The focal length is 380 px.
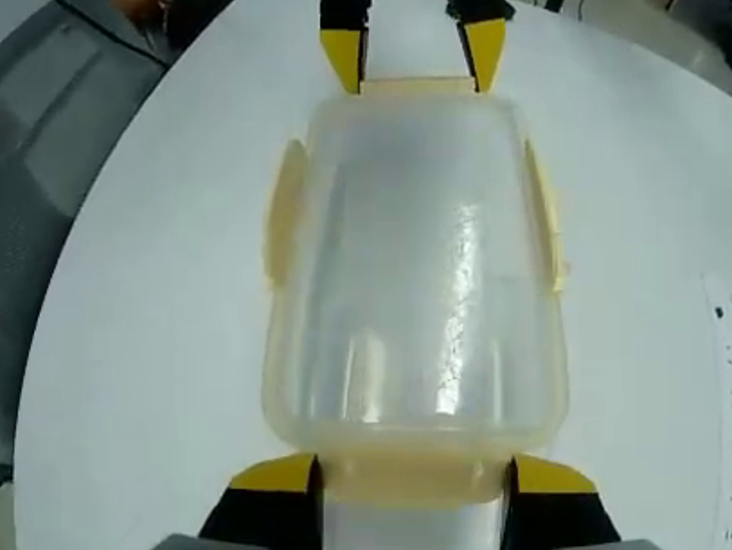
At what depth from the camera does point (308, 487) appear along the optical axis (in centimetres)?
8.6

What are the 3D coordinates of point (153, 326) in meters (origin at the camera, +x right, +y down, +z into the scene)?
(-0.145, 0.034, 0.228)

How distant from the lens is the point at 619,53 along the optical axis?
404 mm

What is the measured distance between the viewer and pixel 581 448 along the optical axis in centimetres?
19.6

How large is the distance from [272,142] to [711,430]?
438mm

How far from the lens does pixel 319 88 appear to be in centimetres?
32.5

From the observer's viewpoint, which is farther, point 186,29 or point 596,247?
point 186,29

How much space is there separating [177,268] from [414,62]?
11.85 inches

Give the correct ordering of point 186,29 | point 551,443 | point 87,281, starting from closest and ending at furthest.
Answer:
1. point 551,443
2. point 87,281
3. point 186,29

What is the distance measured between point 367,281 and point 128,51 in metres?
0.41

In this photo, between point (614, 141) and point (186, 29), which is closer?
point (614, 141)

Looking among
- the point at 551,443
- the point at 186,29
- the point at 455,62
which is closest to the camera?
the point at 551,443

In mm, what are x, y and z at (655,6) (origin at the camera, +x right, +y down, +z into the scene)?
(3029, -2976, 2397)

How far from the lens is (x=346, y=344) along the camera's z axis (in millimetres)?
188

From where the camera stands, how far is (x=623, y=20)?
6.495 ft

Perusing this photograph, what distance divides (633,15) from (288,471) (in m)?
3.85

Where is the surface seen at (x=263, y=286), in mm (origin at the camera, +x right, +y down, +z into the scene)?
(-67, 8, 241)

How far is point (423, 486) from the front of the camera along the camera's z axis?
0.343 ft

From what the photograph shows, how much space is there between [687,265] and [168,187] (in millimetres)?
459

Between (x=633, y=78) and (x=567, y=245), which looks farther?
(x=633, y=78)

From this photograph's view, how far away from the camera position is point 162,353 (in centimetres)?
22.0

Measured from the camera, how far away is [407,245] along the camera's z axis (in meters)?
0.21

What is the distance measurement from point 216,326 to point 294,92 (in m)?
0.23
